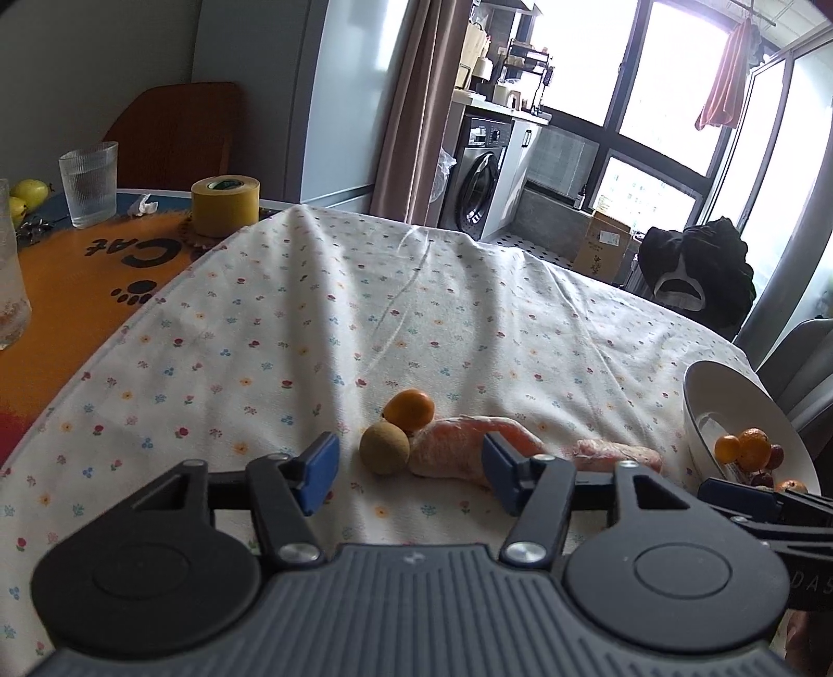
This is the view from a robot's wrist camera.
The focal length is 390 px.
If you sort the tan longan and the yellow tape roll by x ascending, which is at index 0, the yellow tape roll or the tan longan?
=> the yellow tape roll
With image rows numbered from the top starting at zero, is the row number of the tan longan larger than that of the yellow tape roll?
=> yes
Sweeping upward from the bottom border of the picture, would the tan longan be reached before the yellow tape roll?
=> yes
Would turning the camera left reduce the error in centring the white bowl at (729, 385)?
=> no
